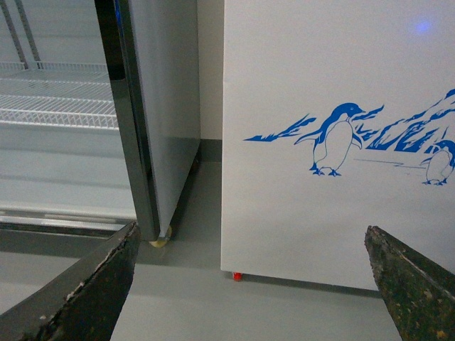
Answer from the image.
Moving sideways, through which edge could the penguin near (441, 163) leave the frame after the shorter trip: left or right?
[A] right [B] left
[A]
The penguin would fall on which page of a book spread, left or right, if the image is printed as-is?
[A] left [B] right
[B]
